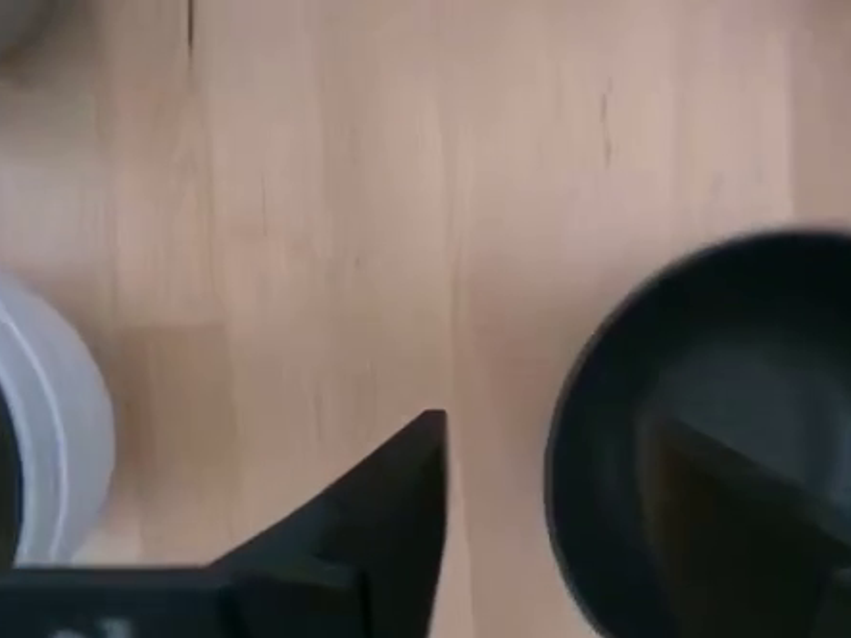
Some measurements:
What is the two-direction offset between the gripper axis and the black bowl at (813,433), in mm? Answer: 125mm right, 64mm down.
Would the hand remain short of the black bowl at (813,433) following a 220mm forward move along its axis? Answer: No.
